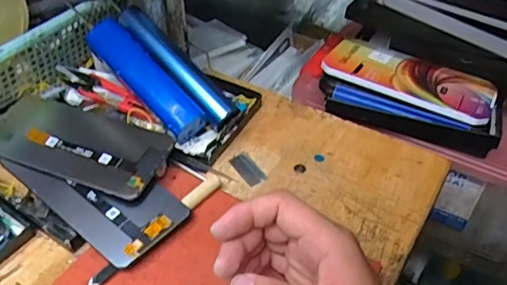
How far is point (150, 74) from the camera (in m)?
0.45
